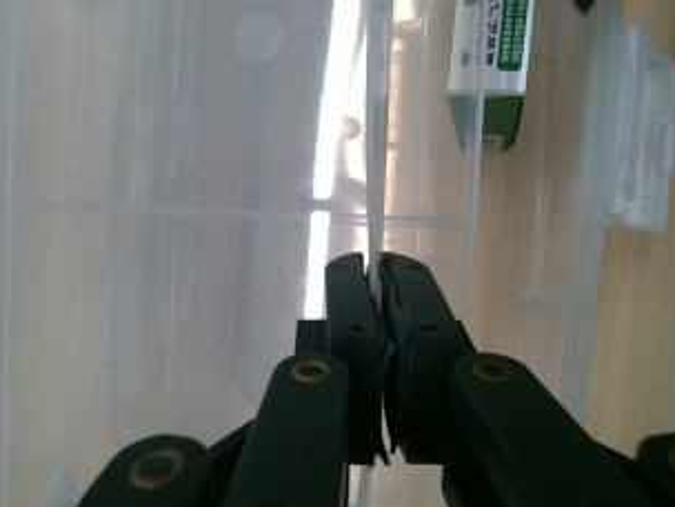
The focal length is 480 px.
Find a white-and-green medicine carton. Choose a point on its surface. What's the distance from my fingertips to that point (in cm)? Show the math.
Where the fingertips would meet: pixel (363, 297), depth ≈ 11.4 cm
White-and-green medicine carton: pixel (489, 50), depth ≈ 17.1 cm
Forward = object depth - fingertip depth = 17.1 - 11.4 = 5.7 cm
Right of the fingertips ≈ 5.0 cm
Down from the fingertips ≈ -8.4 cm
Total distance = √(forward² + right² + down²) = √(5.7² + 5.0² + (-8.4)²) = 11.3 cm
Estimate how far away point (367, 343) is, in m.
0.083
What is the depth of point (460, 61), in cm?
17.4
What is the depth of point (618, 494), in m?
0.050
